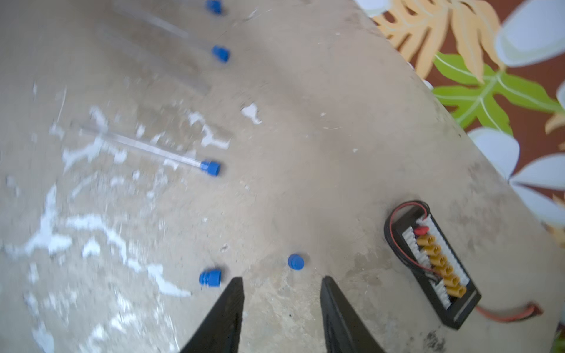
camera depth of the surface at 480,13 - 29.7 cm
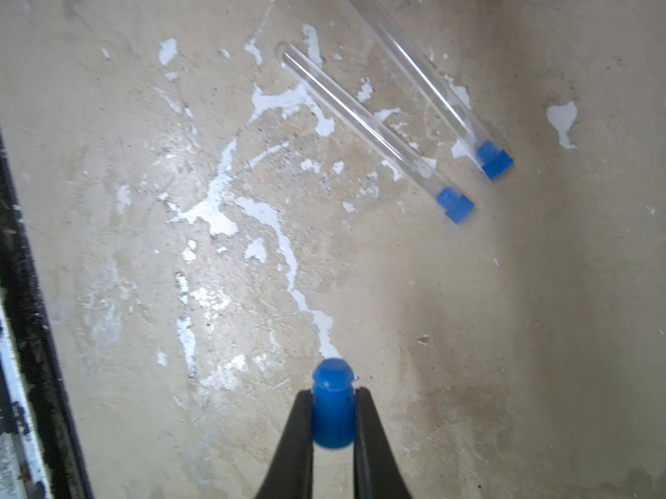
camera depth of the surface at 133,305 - 19.3 cm
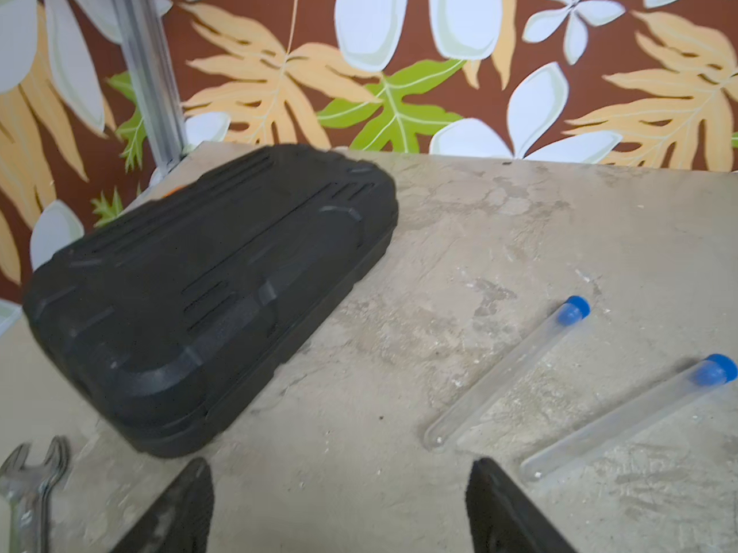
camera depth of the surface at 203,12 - 43.5 cm
